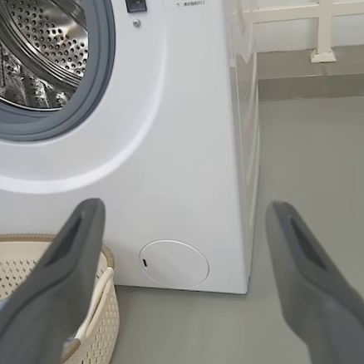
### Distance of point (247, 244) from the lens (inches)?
~23.3 inches

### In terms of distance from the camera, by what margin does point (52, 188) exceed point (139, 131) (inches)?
~3.1 inches

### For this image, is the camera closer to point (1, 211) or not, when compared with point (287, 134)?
yep

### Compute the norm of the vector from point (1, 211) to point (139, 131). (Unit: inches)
~10.8 inches

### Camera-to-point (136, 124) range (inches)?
~19.7 inches

